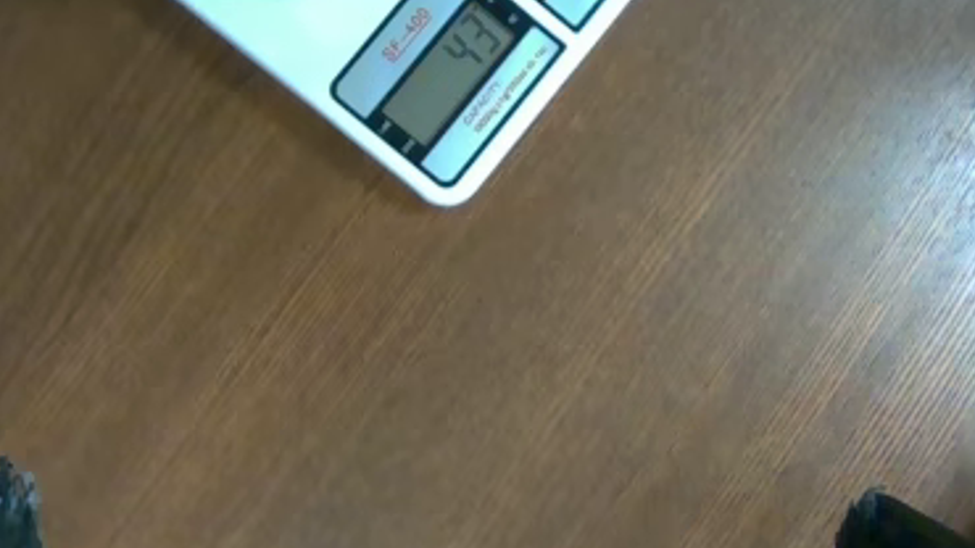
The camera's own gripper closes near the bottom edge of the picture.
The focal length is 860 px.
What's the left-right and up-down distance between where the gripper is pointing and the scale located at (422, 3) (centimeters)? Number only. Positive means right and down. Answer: -0.9, -1.1
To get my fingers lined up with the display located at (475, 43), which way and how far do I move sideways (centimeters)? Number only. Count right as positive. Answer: 0.9
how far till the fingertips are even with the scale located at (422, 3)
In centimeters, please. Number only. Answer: 23.6
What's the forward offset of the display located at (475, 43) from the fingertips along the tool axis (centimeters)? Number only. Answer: 23.1
